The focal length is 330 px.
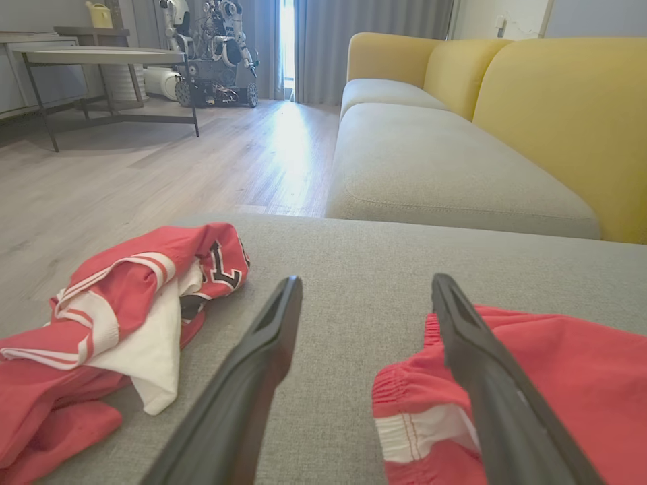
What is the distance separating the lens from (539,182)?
2.281ft

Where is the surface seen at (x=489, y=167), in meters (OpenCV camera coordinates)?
(0.389, -0.178, 0.735)

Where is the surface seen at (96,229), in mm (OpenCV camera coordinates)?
(-747, -42, 1172)

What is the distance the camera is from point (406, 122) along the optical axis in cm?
112.1

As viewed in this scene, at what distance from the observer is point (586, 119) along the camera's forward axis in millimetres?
730

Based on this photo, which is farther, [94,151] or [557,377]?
[94,151]

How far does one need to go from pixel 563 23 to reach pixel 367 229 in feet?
5.394

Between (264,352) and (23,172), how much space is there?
2.015 meters

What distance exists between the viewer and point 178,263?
10.35 inches

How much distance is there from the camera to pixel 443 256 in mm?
368

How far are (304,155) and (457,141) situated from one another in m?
1.218

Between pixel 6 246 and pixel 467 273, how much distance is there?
1.338 metres

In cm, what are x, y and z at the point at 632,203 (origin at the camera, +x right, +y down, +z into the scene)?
(61.9, -8.2, 58.0)

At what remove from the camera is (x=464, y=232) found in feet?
1.421

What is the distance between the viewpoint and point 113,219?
4.039ft

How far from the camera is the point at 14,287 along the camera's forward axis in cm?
91.4

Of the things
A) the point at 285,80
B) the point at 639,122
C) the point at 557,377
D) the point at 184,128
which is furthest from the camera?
the point at 285,80

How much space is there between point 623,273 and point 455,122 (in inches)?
41.48

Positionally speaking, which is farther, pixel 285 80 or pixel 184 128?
pixel 285 80

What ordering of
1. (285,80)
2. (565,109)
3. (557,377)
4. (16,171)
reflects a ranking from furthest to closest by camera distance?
1. (285,80)
2. (16,171)
3. (565,109)
4. (557,377)

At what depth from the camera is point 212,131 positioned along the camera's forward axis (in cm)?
233.4

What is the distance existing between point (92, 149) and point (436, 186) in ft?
6.356

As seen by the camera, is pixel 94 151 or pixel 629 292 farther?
pixel 94 151
